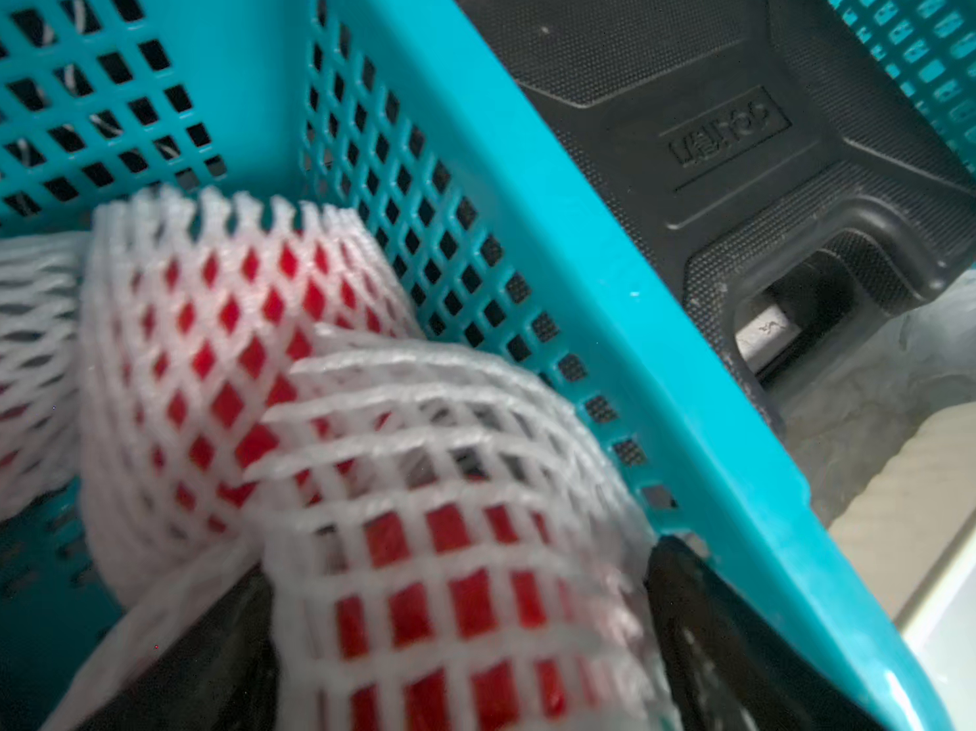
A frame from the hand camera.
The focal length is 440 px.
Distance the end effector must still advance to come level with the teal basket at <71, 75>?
2.8 inches.
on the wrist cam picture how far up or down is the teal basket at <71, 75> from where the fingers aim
Up 3.5 inches.
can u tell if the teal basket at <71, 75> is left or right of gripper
Left.
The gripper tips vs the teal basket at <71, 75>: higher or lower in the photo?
Lower.
